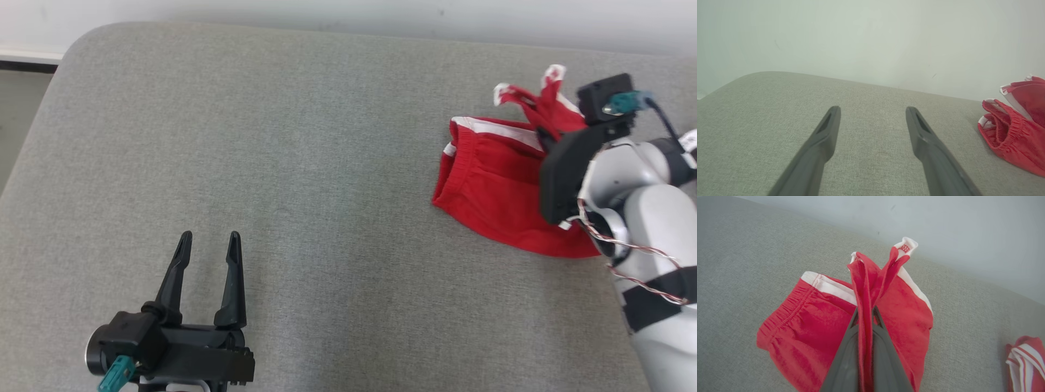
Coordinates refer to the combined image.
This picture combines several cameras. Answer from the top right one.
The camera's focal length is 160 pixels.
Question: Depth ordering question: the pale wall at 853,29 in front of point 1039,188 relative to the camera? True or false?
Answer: False

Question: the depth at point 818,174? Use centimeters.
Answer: 7.0 centimeters

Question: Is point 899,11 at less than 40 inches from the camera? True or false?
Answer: True

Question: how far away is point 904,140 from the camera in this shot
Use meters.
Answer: 0.257 meters

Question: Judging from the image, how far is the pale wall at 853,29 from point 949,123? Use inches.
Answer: 16.8 inches

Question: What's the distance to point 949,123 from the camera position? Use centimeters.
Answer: 31.9 centimeters

